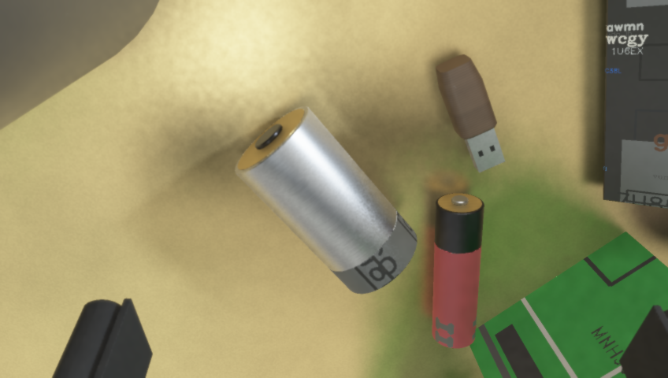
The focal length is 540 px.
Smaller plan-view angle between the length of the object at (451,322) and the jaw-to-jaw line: 87°
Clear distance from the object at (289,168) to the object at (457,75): 25 millimetres
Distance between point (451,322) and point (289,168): 78 millimetres
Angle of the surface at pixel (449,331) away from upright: 62°
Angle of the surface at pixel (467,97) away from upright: 90°
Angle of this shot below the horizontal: 65°
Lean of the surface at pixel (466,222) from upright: 89°
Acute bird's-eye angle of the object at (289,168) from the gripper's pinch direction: 51°
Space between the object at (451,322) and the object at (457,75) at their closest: 9 millimetres
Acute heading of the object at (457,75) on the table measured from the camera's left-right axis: 66°
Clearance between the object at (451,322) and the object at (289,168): 8 millimetres
